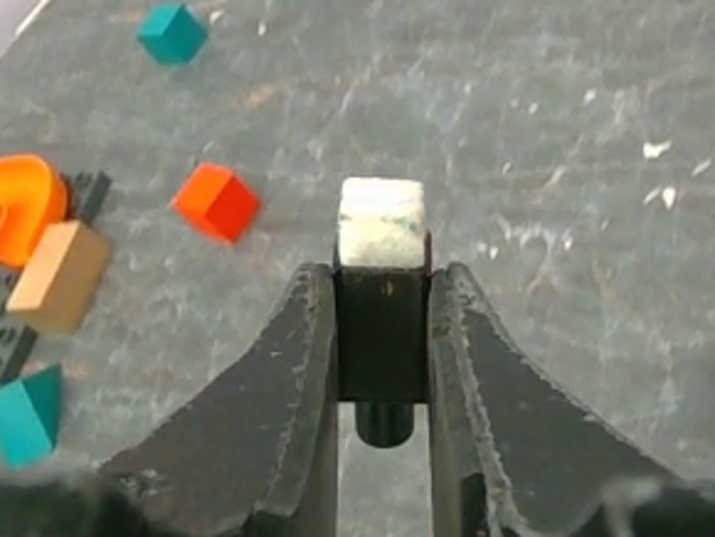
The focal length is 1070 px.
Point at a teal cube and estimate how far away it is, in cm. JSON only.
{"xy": [23, 407], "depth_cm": 47.3}
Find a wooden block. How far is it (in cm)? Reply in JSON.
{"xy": [60, 279], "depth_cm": 51.5}
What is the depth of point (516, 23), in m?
0.51
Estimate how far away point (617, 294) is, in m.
0.39
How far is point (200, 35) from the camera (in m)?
0.63
